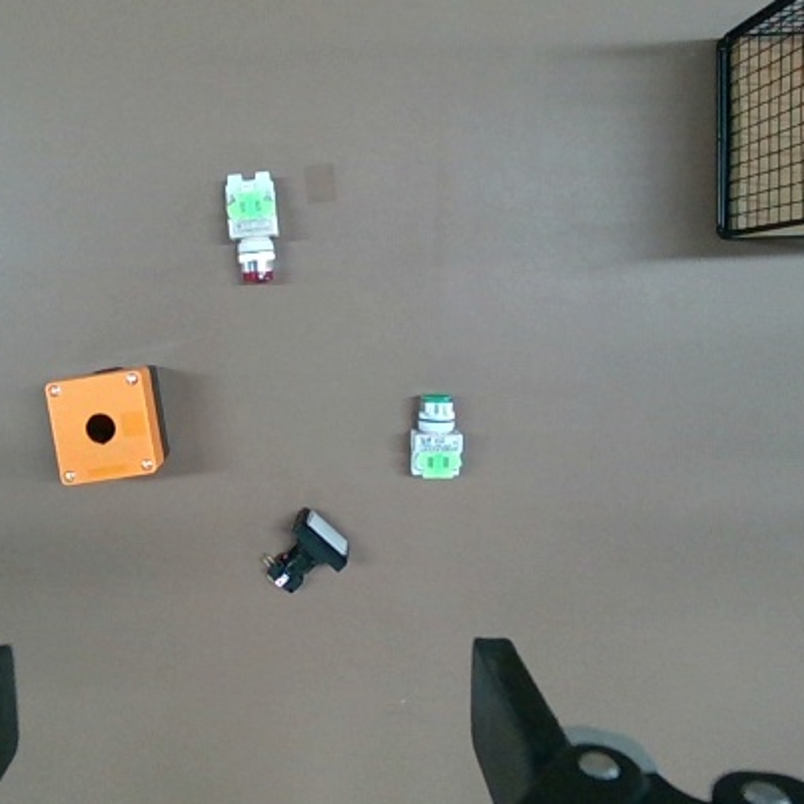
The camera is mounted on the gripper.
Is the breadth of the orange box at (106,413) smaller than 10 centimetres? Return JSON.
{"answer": true}
